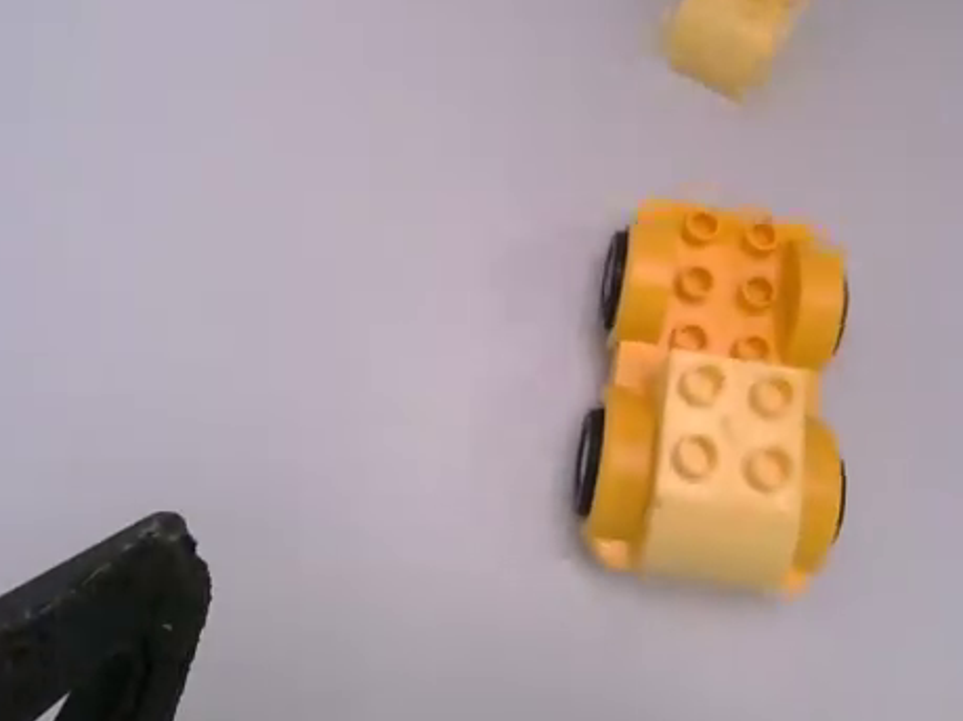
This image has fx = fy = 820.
40cm forward along the gripper axis — would that still leave it short of the small yellow block near (x=741, y=7)?
1. No
2. Yes
Answer: 1. No
From the jaws, how far left or right is the small yellow block near (x=741, y=7)?
1. right: 4.6cm
2. left: 4.6cm
Answer: 1. right: 4.6cm
